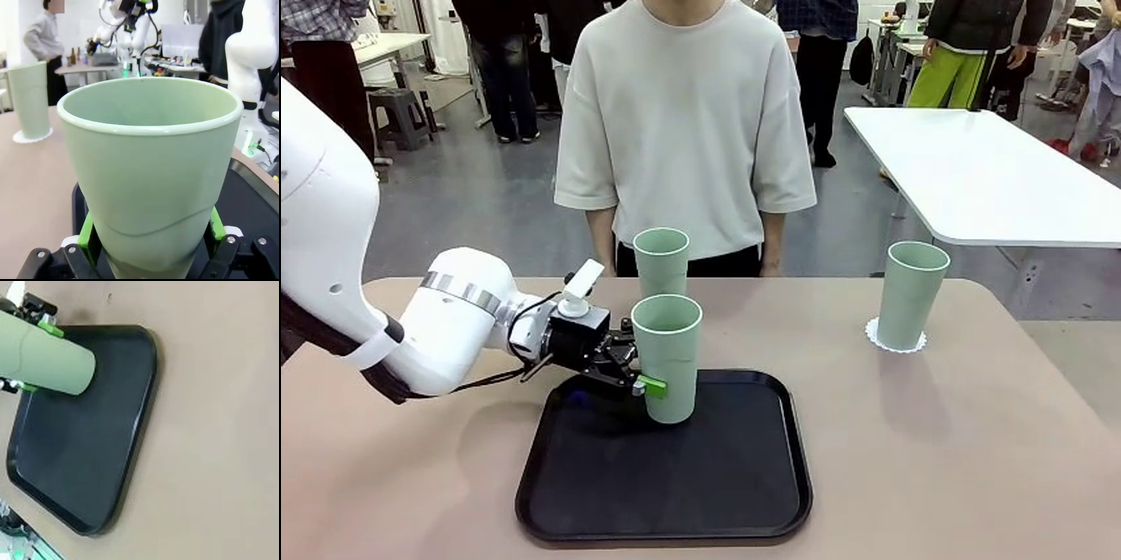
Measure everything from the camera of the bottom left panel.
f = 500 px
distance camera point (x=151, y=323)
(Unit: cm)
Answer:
60.5cm.
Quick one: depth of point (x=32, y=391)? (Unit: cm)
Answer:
82.4cm.
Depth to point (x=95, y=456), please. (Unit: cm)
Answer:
63.9cm.
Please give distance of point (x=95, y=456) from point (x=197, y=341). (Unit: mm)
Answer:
206mm.
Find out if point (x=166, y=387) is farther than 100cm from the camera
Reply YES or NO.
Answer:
NO.
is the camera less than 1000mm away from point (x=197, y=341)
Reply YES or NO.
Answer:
YES.
